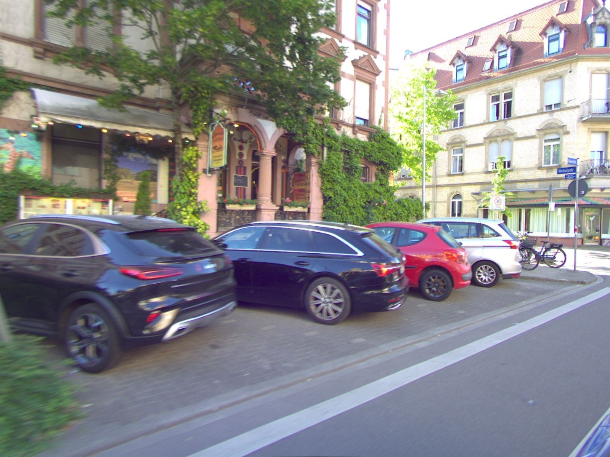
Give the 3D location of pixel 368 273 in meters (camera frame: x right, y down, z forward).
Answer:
(0.92, 0.63, 5.43)

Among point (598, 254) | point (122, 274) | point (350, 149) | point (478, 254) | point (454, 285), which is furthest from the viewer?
point (598, 254)

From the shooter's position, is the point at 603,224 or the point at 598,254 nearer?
the point at 598,254

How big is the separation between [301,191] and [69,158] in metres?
7.17

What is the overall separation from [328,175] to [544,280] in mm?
7020

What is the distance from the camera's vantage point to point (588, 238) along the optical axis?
2785 cm

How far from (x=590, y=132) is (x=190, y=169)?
86.3 feet

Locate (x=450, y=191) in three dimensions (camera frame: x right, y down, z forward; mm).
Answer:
(12310, -3043, 31643)

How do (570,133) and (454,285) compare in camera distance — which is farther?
(570,133)

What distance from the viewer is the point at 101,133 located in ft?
35.5

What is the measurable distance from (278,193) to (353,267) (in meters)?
9.01

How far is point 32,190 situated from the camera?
31.5 feet

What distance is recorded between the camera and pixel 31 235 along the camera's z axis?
171 inches

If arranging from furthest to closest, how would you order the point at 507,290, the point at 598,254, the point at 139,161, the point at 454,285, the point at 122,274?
the point at 598,254 → the point at 139,161 → the point at 507,290 → the point at 454,285 → the point at 122,274

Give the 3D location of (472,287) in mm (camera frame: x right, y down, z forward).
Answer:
(3872, 1323, 8642)

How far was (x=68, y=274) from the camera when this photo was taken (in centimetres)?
389

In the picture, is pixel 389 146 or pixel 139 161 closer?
pixel 139 161

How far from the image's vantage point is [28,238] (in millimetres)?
4333

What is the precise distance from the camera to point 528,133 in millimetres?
26639

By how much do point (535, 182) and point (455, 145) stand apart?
726 centimetres

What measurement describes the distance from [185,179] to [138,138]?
2.05 m

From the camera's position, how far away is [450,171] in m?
31.7

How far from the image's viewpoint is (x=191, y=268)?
405 cm
